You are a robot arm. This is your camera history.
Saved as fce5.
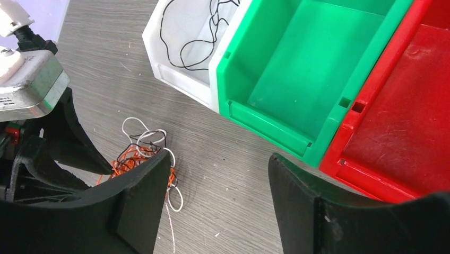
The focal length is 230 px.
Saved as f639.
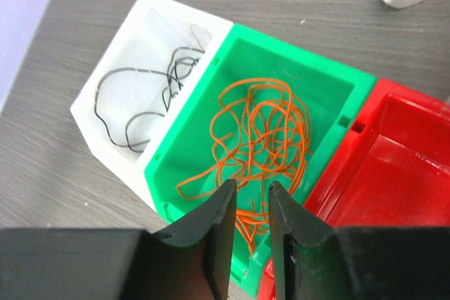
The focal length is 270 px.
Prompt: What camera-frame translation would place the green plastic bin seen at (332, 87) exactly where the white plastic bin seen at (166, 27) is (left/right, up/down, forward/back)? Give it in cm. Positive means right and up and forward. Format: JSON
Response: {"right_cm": -15.1, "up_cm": 8.6, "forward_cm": 9.1}

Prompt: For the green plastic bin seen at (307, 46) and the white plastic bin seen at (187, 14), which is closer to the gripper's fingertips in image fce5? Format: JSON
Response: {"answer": "green plastic bin"}

